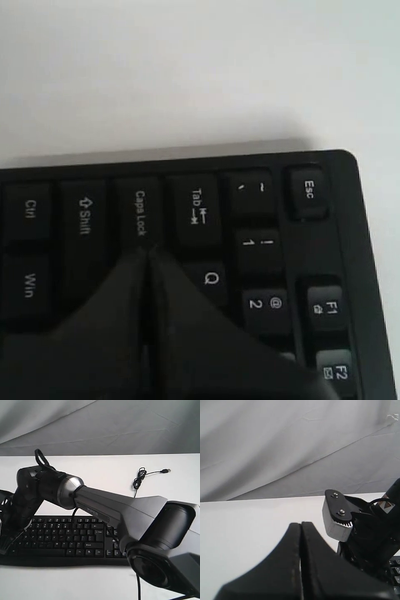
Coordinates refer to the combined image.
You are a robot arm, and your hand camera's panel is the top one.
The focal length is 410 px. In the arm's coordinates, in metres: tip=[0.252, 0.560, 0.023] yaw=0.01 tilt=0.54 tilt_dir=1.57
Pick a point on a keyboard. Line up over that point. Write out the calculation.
Keyboard: at (27, 287)
Where the gripper would land: (143, 290)
Error right in the image ≈ -0.038 m
Error up in the image ≈ 0.002 m
Image right, in the arm's axes = (cos(yaw), sin(yaw)) = (cos(0.01), sin(0.01)) = (1.000, 0.010)
Image up, in the arm's axes = (-sin(yaw), cos(yaw)) = (-0.010, 1.000)
Move = error right × image right + error up × image up = -0.038 × (1.000, 0.010) + 0.002 × (-0.010, 1.000) = (-0.038, 0.002) m
New position = tip + move = (0.252, 0.560) + (-0.038, 0.002) = (0.214, 0.562) m
Distance to move = √((-0.038)² + 0.002²) = 0.038 m
Lined up before the move (within 0.02 m)? 0.038 ≥ 0.02, so no
